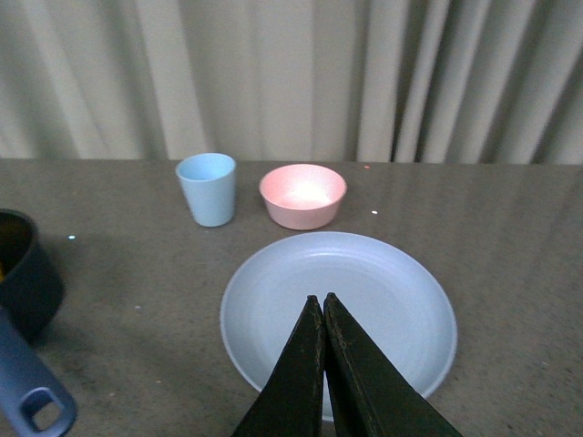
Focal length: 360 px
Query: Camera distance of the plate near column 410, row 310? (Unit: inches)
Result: In camera coordinates, the plate near column 410, row 310 has a depth of 14.6 inches.
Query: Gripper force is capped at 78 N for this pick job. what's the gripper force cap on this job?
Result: The gripper force is capped at 78 N.
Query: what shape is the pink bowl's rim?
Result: The pink bowl's rim is round.
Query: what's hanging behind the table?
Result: a pale grey curtain
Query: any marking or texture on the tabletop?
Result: small pale speckles
